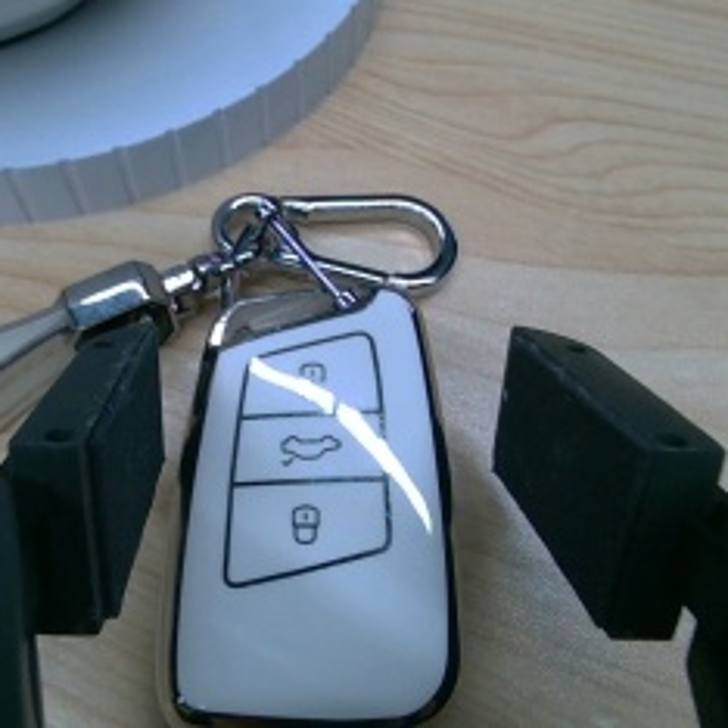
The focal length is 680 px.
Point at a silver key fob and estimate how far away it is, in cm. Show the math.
Location: (312, 598)
Opposite edges: (182, 507), (446, 507)
Span in the image = 446 - 182 = 264 px
Actual span ~ 3.7 cm
Distance = focal length * actual span / span in the image = 680 * 3.7 / 264 = 9.5 cm
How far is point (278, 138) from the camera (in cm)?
14.3
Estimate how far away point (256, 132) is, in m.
0.138
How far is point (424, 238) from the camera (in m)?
0.133
